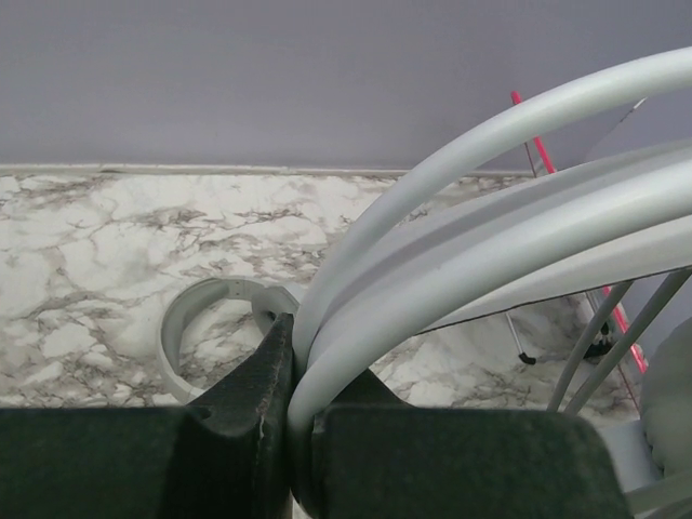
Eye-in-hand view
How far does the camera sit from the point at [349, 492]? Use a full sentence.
The distance from the camera to the point at [349, 492] is 3.0 cm.
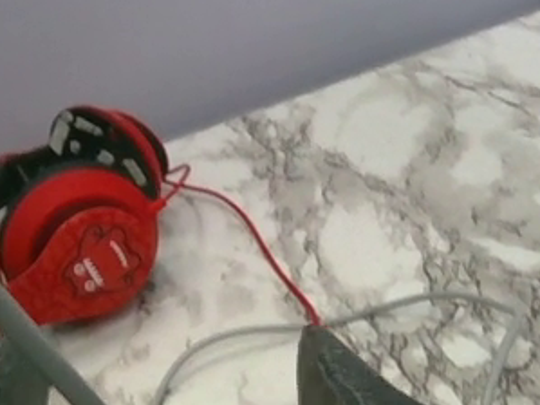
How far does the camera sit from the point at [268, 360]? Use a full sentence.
The distance from the camera to the point at [268, 360] is 39.5 cm.
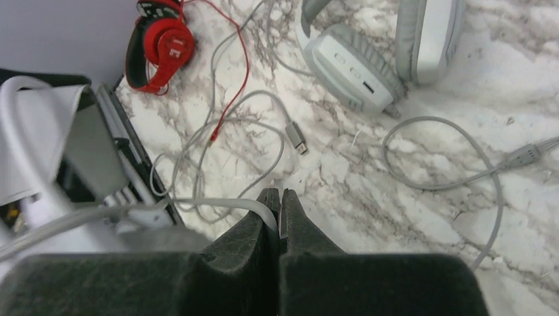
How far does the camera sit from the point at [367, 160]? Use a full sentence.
The distance from the camera to the point at [367, 160] is 38.1 cm.
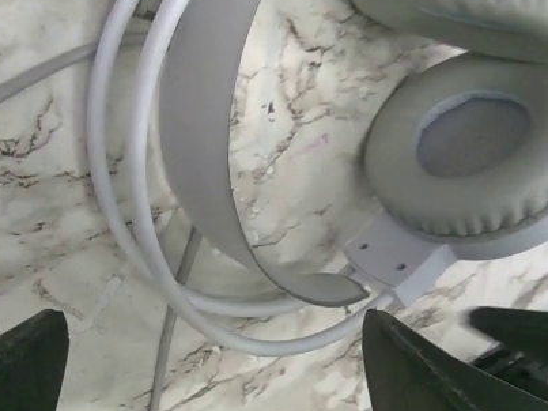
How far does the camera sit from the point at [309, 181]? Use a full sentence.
The distance from the camera to the point at [309, 181] is 28.7 cm.
